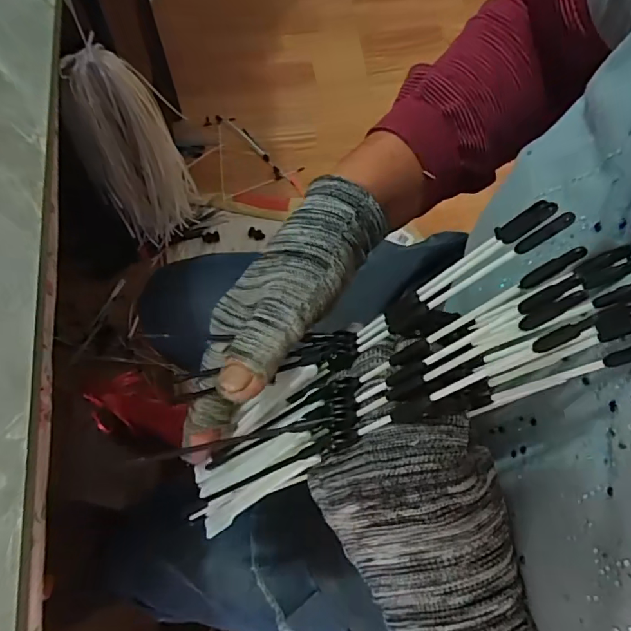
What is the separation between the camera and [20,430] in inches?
9.97

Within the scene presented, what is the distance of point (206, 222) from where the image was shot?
1174mm

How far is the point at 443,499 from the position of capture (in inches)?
6.91

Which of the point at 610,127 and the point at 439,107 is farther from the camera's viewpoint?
the point at 439,107

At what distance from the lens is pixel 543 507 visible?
190 millimetres

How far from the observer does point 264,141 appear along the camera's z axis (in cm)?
130.5

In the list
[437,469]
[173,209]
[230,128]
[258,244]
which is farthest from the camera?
[230,128]

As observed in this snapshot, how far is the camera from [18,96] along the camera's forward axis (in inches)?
12.90

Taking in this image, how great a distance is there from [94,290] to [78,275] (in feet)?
0.157

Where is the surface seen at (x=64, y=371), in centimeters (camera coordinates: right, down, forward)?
(-54.8, 12.1, 104.4)

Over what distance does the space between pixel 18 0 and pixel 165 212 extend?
2.410 feet

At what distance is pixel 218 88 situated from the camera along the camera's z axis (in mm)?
1536

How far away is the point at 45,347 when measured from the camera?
28.7 centimetres

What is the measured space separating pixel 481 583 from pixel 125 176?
0.903 metres

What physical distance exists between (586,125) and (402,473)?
0.499 feet

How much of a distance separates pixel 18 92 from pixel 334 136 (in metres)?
1.043

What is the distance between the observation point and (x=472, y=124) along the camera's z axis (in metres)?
0.277

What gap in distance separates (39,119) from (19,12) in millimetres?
107

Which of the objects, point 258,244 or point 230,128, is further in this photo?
point 230,128

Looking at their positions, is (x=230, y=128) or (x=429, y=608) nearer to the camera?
(x=429, y=608)

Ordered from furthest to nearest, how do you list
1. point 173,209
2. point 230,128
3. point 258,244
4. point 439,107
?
1. point 230,128
2. point 258,244
3. point 173,209
4. point 439,107

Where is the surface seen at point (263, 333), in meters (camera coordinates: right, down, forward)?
(-0.024, 0.008, 0.223)

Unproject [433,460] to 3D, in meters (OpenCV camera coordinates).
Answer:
(0.043, 0.052, 0.174)
